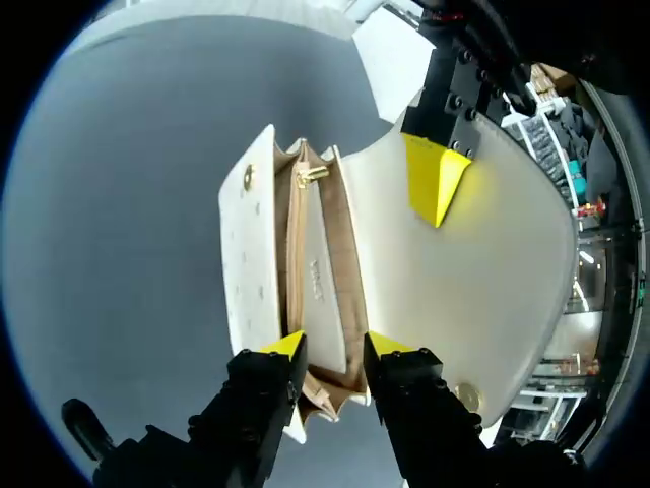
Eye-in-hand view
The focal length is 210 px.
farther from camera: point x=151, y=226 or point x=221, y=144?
point x=221, y=144
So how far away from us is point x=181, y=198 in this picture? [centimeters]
around 17.7 centimeters
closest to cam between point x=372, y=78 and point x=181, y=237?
point x=181, y=237
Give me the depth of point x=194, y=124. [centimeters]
around 18.4 centimeters
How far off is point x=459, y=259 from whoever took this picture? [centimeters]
around 9.0 centimeters
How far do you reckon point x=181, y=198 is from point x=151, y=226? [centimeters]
around 4.3 centimeters
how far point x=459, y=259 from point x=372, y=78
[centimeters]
around 47.6 centimeters
